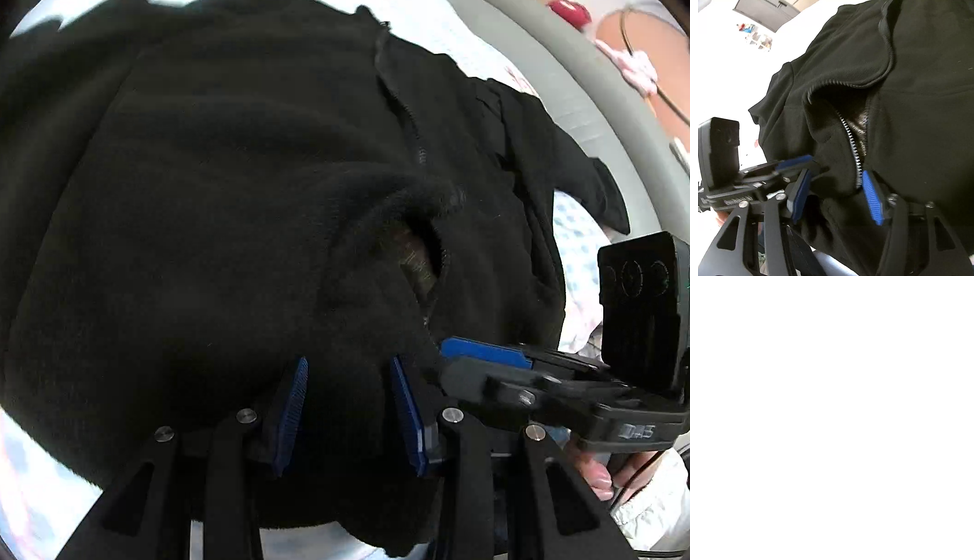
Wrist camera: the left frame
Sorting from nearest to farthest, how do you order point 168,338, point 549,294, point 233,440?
point 233,440
point 168,338
point 549,294

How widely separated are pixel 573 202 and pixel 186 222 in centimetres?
55.1

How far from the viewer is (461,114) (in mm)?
323

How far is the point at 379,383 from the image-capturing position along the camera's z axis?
114 mm

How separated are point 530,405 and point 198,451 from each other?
0.12m

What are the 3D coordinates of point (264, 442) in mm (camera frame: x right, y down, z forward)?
(-22, 44, 65)

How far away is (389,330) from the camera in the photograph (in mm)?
126

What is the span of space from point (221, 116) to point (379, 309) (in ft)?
0.47

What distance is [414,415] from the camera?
76 mm

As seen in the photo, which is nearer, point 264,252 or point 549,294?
point 264,252

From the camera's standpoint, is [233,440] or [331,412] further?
[331,412]

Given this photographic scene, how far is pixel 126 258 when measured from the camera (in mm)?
103

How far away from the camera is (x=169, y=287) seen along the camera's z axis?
0.349 feet

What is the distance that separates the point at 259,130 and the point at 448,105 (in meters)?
0.29

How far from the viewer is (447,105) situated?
1.019 ft

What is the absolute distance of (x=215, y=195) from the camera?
128 millimetres

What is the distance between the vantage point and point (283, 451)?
0.07 meters

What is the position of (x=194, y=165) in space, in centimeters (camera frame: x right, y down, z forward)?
(-8.2, -6.4, 13.1)

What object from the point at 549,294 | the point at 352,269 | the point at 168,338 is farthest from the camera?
the point at 549,294

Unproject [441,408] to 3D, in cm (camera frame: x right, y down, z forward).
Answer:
(3.0, 3.9, 7.7)

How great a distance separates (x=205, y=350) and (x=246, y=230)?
0.06 metres

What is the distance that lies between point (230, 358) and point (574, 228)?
1.676 feet

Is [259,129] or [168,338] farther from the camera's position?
[259,129]
